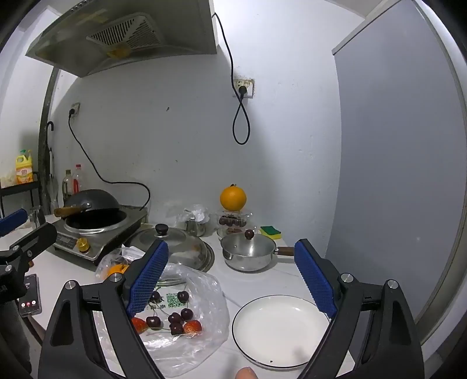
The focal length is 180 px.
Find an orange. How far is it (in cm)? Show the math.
Position in the image: (232, 196)
Edge pixels: (224, 189), (242, 207)
Size in pixels = sqrt((242 - 224)**2 + (207 - 189)**2) = 25 px
Physical size ~ 9.1 cm
Depth = focal length * physical size / size in pixels = 180 * 9.1 / 25 = 65.5 cm
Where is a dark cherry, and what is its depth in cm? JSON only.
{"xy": [187, 313], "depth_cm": 28.2}
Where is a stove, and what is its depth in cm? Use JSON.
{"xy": [104, 234], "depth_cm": 44.5}
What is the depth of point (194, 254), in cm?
50.5
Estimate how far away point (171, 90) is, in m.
0.703
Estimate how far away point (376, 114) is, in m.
0.335
